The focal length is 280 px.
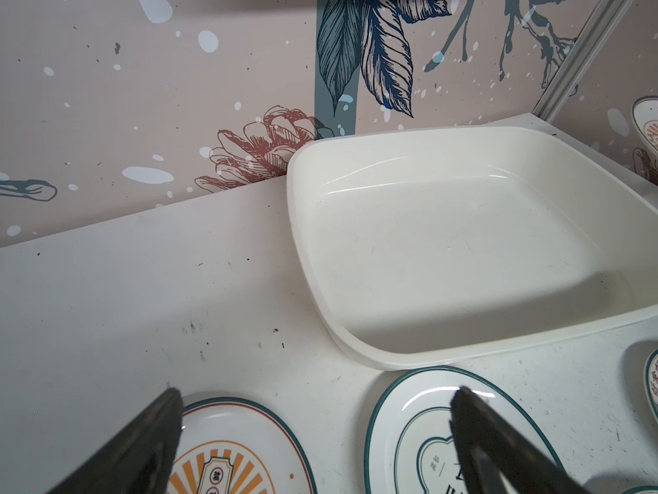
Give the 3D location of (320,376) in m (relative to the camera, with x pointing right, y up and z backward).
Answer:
(-0.010, -0.130, -0.304)

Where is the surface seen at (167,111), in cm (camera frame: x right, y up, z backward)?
(-22.1, 17.3, -36.5)

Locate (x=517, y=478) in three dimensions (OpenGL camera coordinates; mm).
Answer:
(44, -51, -68)

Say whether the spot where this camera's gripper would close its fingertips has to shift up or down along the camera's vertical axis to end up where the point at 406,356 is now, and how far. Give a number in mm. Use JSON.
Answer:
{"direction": "down", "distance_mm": 35}

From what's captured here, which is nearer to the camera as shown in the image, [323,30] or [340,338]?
[340,338]

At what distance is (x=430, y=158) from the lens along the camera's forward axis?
487mm

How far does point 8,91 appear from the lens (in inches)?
10.96

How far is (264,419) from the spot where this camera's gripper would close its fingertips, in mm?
204

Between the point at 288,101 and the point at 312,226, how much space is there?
194mm

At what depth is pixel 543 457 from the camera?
6.9 cm

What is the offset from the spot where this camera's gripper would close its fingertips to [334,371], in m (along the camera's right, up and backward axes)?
(0.011, -0.078, -0.214)

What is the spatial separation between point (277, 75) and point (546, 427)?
0.517m

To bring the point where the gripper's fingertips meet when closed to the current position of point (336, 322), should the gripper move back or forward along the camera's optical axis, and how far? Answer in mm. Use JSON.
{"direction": "forward", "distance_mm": 152}

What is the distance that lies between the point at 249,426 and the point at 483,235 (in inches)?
15.86

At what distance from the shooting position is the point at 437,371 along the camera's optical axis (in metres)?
0.302

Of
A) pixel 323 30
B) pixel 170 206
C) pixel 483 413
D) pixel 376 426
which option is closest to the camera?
pixel 483 413

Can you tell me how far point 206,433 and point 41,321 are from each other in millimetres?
241

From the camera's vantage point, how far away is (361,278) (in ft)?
1.222

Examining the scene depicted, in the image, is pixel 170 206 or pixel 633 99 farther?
pixel 633 99

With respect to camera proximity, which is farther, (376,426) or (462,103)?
(462,103)

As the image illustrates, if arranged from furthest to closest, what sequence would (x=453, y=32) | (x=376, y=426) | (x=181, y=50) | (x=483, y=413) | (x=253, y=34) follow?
(x=453, y=32) > (x=253, y=34) > (x=181, y=50) > (x=376, y=426) > (x=483, y=413)

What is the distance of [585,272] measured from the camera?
0.420m

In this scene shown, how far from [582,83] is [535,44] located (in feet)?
0.593

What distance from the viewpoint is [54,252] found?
364mm

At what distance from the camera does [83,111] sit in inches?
12.63

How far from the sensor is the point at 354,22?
0.409m

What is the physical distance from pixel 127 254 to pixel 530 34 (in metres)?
0.833
